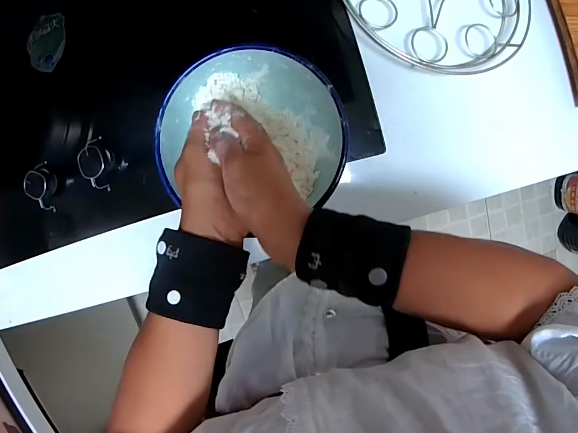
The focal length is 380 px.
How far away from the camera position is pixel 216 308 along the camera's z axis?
0.880 ft

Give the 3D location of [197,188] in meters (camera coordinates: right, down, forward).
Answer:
(-0.066, -0.021, 0.269)

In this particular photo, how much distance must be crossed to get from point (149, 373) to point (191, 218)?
11.5 cm

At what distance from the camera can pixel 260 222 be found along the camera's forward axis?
9.63 inches

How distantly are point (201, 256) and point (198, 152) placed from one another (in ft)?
0.264

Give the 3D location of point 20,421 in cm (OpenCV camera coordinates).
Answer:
(-49.7, 36.5, 49.6)

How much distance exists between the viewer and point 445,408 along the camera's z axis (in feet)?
0.500

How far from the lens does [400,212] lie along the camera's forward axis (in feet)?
1.445

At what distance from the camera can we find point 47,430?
1.786 ft

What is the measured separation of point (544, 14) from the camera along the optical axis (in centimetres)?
40.4

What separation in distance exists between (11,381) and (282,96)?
2.183ft

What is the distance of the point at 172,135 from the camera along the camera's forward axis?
364 millimetres

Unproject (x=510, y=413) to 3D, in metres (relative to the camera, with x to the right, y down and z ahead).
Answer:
(0.104, 0.092, 0.140)

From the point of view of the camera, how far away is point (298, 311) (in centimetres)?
29.8

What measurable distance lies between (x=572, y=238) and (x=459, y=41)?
1.239m

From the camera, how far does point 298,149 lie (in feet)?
1.282
